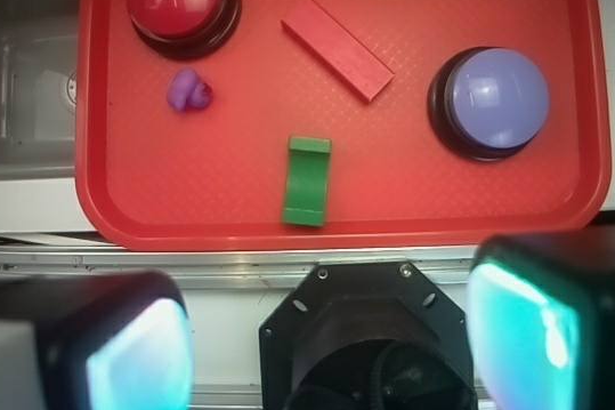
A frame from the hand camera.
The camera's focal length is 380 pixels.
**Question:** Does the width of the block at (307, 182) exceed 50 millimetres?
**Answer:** nope

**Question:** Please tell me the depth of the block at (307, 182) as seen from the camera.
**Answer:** 27.4 centimetres

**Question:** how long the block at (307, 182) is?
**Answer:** 6.1 centimetres

